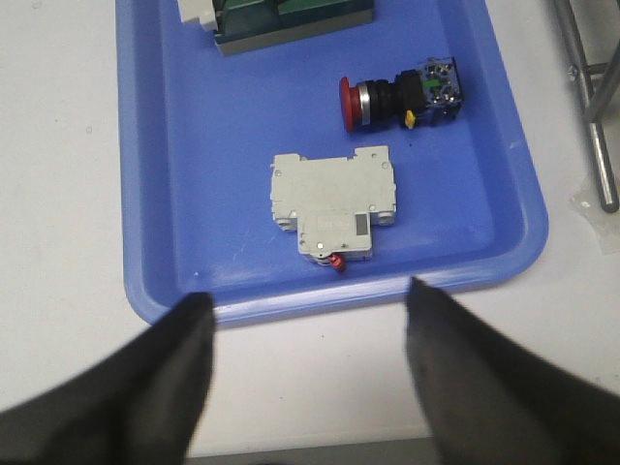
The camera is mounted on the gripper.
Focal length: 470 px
Question: 10 cm of clearance, enough for the white block?
Answer: yep

Question: I need the actual distance from the white block at (x=334, y=203) to the button at (x=397, y=97), not the on-screen one. (Unit: centimeters)
Answer: 8.5 cm

Question: What's the camera depth reading for the white block? (Unit: centimeters)
Answer: 28.9 cm

